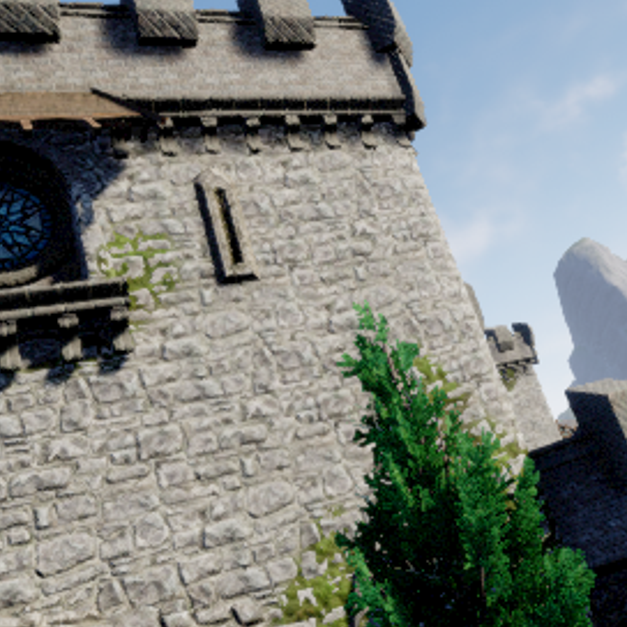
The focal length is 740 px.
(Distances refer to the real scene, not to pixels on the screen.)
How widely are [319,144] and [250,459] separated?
7.88 m

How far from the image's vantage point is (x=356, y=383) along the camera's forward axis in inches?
609

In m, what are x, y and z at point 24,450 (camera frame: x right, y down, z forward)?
(-4.79, 2.25, 13.13)

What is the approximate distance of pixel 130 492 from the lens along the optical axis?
13.3 m

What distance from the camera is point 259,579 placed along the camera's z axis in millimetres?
13366

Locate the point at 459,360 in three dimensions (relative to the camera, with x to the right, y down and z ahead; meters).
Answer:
(3.36, 1.01, 16.45)

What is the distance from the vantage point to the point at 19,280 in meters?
14.8

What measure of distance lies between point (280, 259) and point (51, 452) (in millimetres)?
5908

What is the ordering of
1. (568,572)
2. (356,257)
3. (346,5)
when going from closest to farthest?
(568,572), (356,257), (346,5)

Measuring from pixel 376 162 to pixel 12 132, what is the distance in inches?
321

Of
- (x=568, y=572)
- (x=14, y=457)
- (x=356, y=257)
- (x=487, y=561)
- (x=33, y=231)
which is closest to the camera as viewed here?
(x=568, y=572)

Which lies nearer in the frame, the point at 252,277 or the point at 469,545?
the point at 469,545

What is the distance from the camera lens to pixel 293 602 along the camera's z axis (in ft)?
43.9

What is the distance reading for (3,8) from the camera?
51.3ft

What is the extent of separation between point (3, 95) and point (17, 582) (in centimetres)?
917

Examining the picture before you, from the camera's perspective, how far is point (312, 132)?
17905 mm

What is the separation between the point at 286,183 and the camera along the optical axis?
17039mm

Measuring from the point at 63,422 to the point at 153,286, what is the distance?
122 inches

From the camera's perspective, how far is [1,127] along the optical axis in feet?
47.6

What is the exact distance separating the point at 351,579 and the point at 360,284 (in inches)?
241

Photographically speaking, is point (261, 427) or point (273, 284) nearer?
point (261, 427)

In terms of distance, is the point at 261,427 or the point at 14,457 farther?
the point at 261,427

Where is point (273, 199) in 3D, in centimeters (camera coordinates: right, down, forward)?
(-84, -264, 1674)
